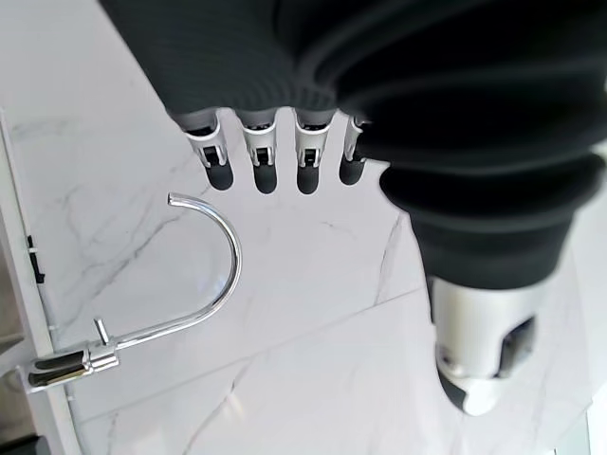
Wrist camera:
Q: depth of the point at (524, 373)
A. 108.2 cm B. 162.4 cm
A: A
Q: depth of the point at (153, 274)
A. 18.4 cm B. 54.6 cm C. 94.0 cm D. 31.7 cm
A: B
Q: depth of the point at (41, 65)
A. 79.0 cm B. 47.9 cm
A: B
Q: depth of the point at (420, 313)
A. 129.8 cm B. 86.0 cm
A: B
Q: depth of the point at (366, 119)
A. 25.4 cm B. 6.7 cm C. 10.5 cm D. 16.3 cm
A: B
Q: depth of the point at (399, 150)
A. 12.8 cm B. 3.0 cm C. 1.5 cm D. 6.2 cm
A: D
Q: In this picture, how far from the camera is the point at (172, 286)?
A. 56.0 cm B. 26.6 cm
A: A
